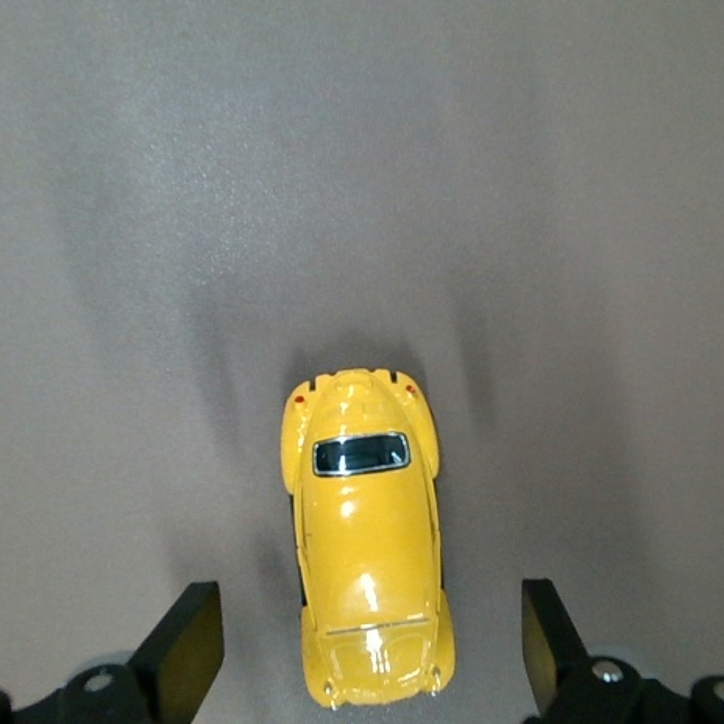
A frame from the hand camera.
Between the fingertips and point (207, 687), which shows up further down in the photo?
point (207, 687)

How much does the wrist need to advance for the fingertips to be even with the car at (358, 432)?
1.7 cm

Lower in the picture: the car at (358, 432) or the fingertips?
the fingertips

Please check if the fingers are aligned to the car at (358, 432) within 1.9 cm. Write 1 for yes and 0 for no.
0

